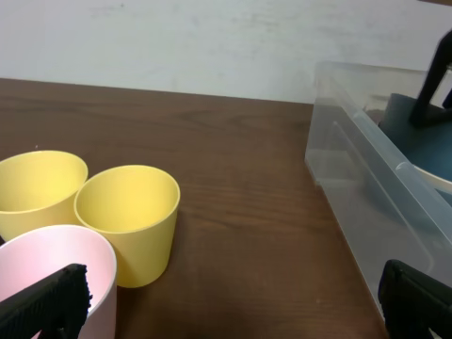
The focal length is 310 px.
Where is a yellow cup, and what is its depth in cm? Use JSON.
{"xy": [128, 198], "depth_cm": 27.4}
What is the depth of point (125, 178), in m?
0.264
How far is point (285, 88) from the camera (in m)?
0.603
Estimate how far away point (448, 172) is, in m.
0.394
